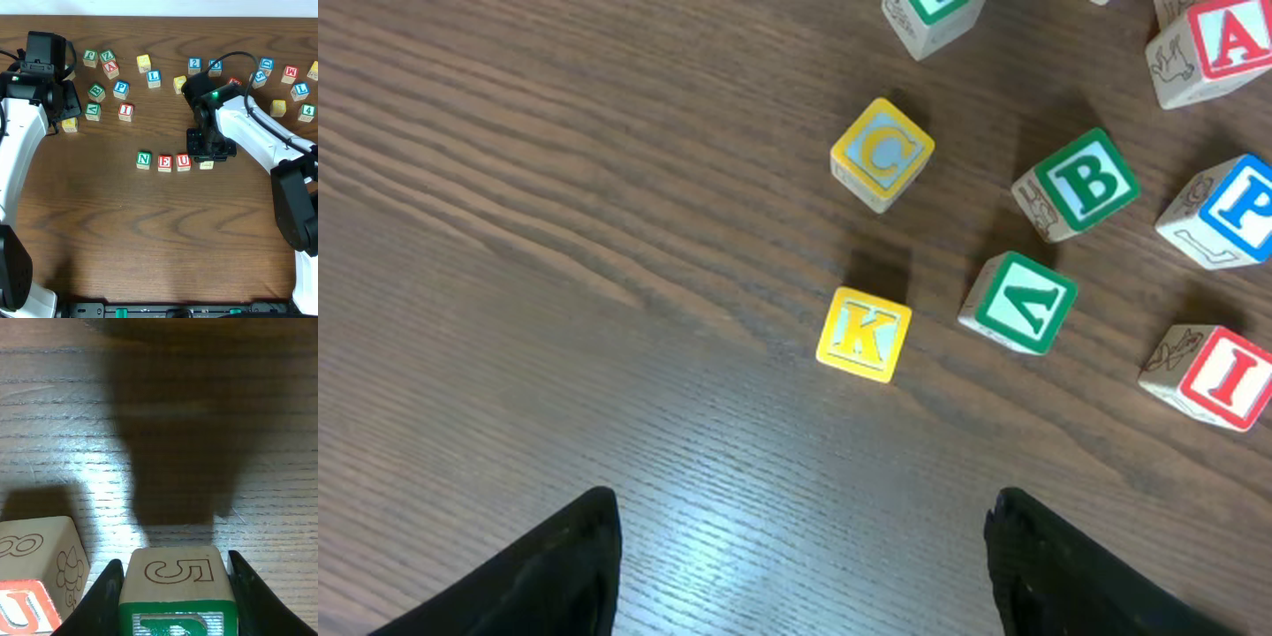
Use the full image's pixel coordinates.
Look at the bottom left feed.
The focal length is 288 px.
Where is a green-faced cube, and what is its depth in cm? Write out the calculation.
Location: (174, 592)
Edges: (121, 590), (231, 590)
Size in pixels = 231 - 121 = 110 px
Physical size ≈ 3.0 cm
Depth = focal length * physical size / size in pixels = 288 * 3.0 / 110 = 7.9 cm
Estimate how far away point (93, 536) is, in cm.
11.2
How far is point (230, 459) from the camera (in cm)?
9.6
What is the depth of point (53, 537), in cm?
9.7
